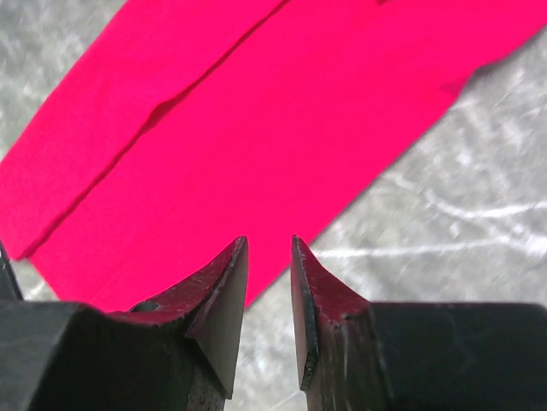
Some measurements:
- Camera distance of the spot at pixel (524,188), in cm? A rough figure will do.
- 23 centimetres.
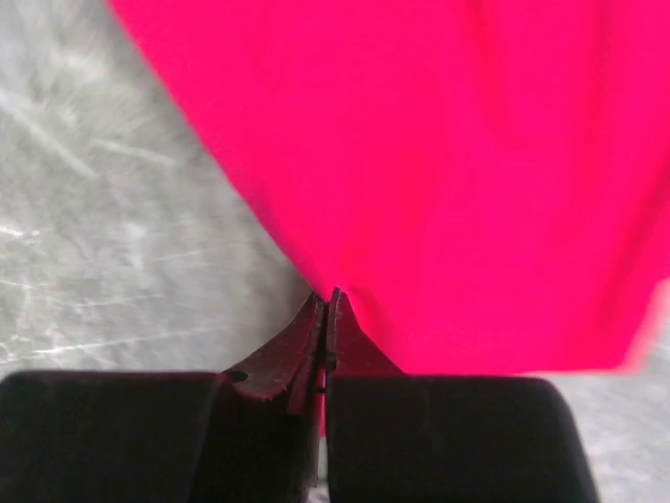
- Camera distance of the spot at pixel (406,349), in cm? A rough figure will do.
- 24 centimetres.
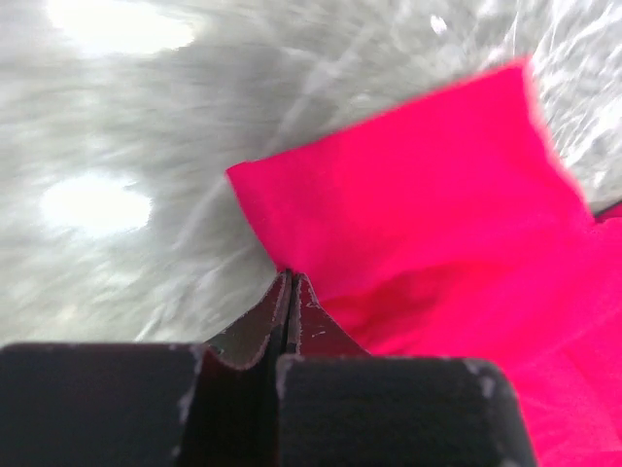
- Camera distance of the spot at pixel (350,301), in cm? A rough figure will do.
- 20 centimetres.
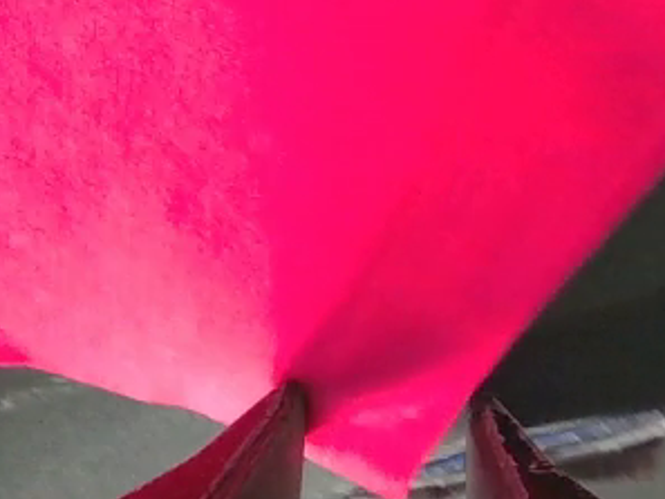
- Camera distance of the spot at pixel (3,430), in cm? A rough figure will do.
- 17 centimetres.
